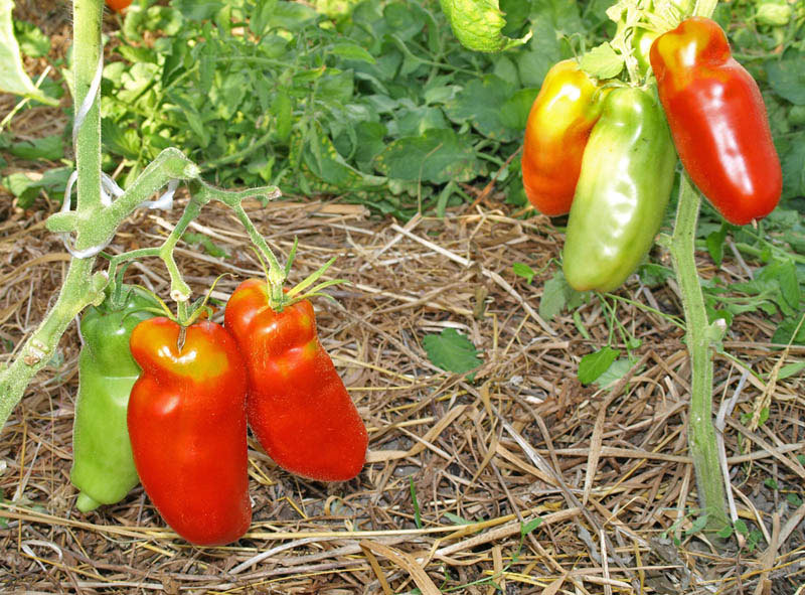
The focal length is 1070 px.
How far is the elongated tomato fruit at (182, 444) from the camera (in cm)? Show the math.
Opposite edges: (192, 323), (201, 545)
Actual size ≈ 10.9 cm
Size in the image = √((201 - 192)² + (545 - 323)²) = 222 px
Distance = focal length × actual size / size in the image = 1070 × 10.9 / 222 = 52.5 cm
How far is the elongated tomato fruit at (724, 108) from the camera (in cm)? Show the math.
Opposite edges: (685, 19), (752, 222)
Actual size ≈ 9.9 cm
Size in the image = √((752 - 685)² + (222 - 19)²) = 214 px
Distance = focal length × actual size / size in the image = 1070 × 9.9 / 214 = 49.5 cm
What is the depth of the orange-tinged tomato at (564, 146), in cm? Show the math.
Opposite edges: (577, 63), (533, 207)
Actual size ≈ 7.9 cm
Size in the image = √((577 - 533)² + (207 - 63)²) = 151 px
Distance = focal length × actual size / size in the image = 1070 × 7.9 / 151 = 56.0 cm
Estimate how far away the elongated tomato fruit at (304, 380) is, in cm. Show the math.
Opposite edges: (244, 281), (332, 482)
Actual size ≈ 11.2 cm
Size in the image = √((332 - 244)² + (482 - 281)²) = 219 px
Distance = focal length × actual size / size in the image = 1070 × 11.2 / 219 = 54.7 cm
